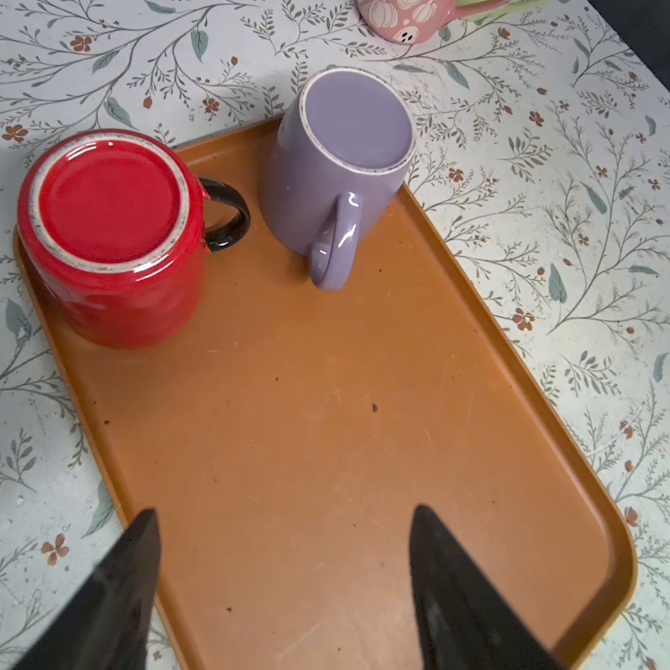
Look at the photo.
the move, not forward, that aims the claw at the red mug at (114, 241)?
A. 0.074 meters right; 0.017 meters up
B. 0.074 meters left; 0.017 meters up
B
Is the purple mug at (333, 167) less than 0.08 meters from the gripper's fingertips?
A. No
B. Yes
A
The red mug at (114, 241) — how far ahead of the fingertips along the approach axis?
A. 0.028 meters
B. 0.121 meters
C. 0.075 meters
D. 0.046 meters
B
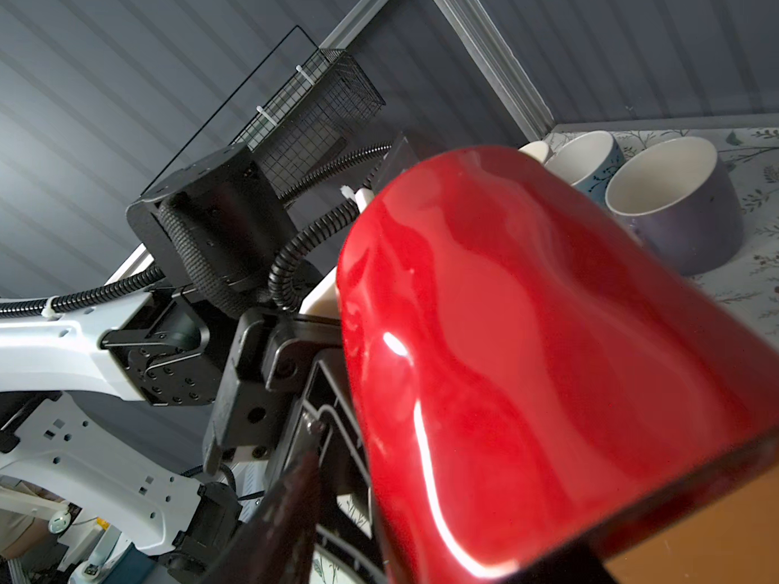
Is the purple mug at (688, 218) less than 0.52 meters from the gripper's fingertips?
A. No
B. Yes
B
